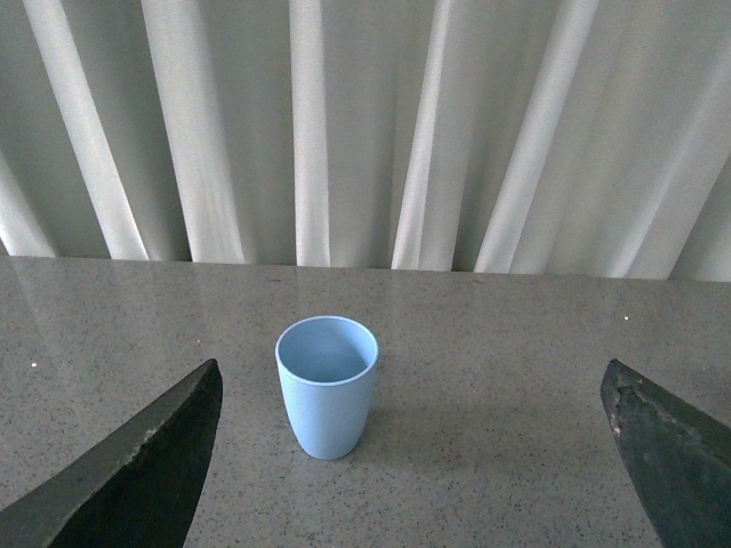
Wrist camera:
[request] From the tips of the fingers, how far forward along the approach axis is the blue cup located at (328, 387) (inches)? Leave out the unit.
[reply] 6.2
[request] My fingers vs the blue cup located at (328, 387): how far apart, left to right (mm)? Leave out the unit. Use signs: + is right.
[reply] -34
